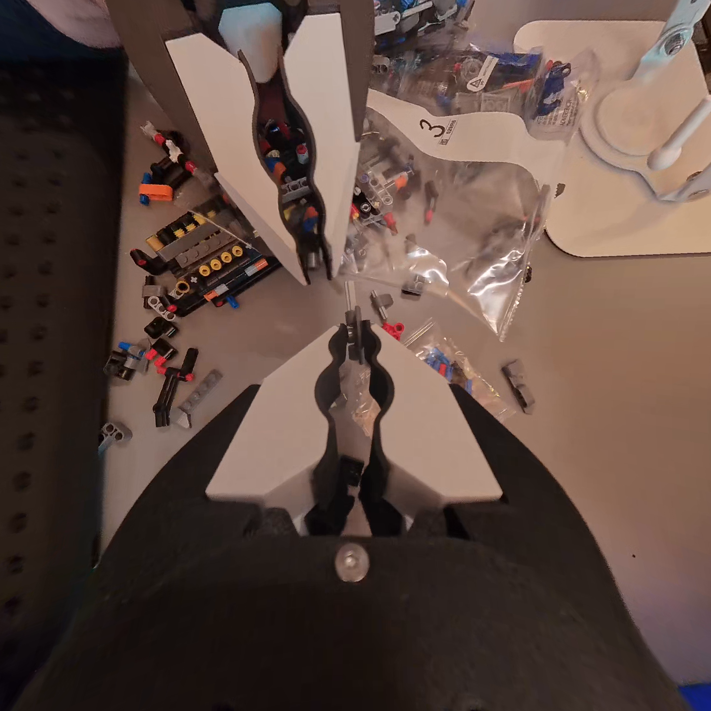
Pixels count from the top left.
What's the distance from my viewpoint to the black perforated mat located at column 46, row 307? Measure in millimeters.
187 millimeters or so.
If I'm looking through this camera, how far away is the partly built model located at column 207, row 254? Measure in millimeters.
It's roughly 197 millimeters from the lens.
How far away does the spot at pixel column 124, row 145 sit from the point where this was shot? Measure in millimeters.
Its depth is about 234 millimeters.
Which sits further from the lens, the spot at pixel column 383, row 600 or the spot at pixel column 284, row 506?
Looks like the spot at pixel column 284, row 506.
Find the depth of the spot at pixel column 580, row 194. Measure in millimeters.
Roughly 242 millimeters.
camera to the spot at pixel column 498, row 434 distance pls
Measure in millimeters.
Looks like 78 millimeters.
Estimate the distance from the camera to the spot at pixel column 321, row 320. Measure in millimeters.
Approximately 219 millimeters.
